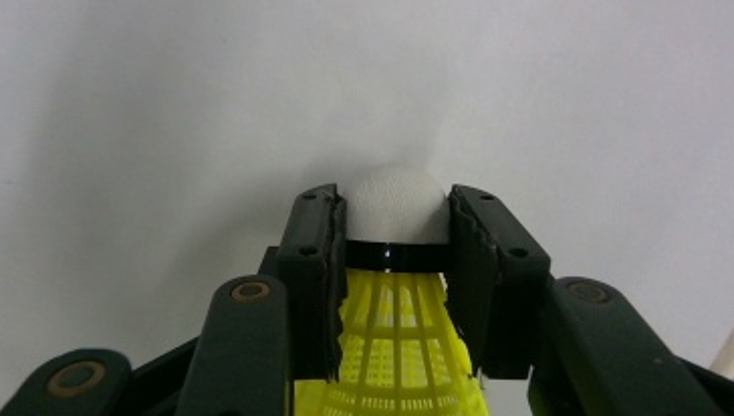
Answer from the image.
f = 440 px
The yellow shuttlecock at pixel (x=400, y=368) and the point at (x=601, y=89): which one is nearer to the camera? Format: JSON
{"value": "yellow shuttlecock at pixel (x=400, y=368)"}
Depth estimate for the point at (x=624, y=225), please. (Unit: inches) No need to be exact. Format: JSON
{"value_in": 6}
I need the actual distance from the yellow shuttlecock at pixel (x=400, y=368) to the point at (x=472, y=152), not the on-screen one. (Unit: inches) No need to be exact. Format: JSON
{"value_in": 3}
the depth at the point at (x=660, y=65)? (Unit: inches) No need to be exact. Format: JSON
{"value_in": 5}
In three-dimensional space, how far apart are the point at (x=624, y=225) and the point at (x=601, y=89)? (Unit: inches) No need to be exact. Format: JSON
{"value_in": 2}
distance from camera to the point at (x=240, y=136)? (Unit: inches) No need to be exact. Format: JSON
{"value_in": 5}
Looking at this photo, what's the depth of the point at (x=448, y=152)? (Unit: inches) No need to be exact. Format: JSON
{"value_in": 5}
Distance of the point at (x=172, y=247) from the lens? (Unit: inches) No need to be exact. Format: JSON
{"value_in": 5}
